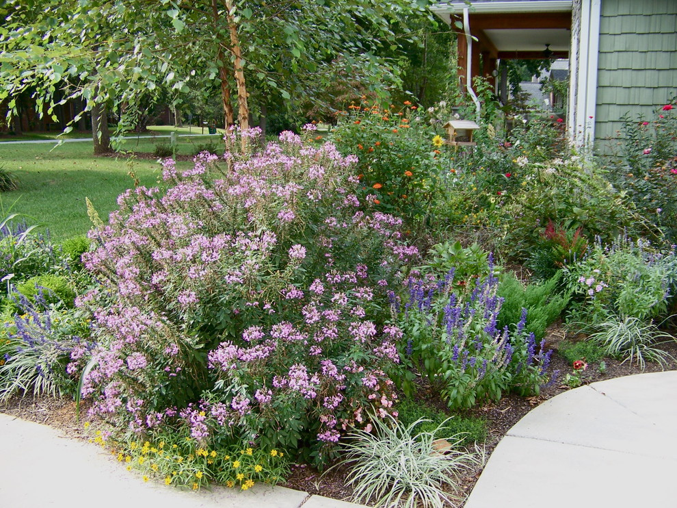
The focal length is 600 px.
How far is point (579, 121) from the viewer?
730 centimetres

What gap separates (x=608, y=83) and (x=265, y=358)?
19.6 ft

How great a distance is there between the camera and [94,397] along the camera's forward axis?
11.3 feet

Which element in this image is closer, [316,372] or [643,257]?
[316,372]

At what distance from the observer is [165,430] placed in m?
3.00

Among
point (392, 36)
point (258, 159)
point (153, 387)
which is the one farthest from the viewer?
point (392, 36)

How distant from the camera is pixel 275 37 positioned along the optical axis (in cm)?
495

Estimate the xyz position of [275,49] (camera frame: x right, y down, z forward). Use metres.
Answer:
(-0.55, -1.78, 5.22)

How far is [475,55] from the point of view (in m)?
11.7

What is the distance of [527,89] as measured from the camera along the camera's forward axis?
124 feet

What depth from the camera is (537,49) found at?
17.0 metres

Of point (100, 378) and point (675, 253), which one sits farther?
point (675, 253)

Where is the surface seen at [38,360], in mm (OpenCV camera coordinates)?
(-1905, 676, 3795)

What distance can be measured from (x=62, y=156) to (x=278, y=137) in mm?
15852

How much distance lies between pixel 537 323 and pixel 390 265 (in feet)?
3.49

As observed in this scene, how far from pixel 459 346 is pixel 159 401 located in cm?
164

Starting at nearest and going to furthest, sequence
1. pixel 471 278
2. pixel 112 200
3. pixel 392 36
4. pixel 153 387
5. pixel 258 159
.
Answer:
1. pixel 153 387
2. pixel 258 159
3. pixel 471 278
4. pixel 392 36
5. pixel 112 200

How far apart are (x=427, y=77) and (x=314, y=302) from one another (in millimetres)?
16750

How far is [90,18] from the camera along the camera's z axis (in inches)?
172

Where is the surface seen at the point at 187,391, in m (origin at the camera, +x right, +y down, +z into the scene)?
(-0.77, 0.70, 3.06)

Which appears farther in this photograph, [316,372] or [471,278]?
[471,278]

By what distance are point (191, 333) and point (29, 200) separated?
343 inches

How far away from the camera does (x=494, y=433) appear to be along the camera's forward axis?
3307 mm
